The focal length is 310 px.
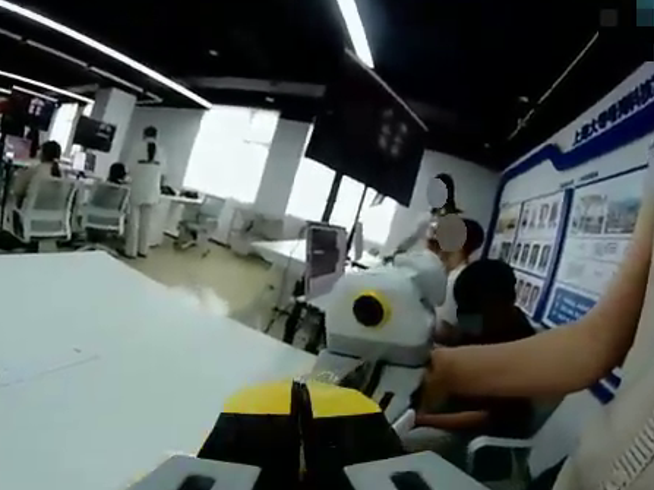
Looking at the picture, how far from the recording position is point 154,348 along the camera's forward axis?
583mm

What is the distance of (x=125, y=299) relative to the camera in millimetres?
746

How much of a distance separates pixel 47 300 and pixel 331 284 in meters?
0.914

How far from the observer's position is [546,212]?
2362mm

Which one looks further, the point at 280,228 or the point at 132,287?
the point at 280,228

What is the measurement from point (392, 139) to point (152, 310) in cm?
94.3

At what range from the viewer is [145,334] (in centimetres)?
62.4

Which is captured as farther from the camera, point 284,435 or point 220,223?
point 220,223

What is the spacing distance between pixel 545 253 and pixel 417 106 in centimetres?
239.9

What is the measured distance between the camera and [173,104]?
5.270 metres

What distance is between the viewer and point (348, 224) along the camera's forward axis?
15.942 ft

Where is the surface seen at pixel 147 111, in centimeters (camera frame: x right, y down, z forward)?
(-377.5, -284.2, 534.0)

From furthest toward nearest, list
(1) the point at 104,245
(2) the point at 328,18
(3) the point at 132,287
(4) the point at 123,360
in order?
(1) the point at 104,245, (2) the point at 328,18, (3) the point at 132,287, (4) the point at 123,360

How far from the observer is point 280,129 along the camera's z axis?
5.173 m

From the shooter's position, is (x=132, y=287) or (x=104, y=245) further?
(x=104, y=245)

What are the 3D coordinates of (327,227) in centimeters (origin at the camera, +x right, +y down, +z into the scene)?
(0.0, -6.0, 105.6)

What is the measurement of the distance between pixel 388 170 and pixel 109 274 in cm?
103.4

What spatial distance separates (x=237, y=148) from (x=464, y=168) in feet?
12.788

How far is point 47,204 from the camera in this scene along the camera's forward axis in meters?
1.714

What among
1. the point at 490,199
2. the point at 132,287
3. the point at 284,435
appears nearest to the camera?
the point at 284,435

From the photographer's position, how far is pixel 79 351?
17.42 inches

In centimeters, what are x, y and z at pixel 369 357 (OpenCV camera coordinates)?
(3.1, 7.9, 20.8)

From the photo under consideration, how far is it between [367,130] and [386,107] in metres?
0.133
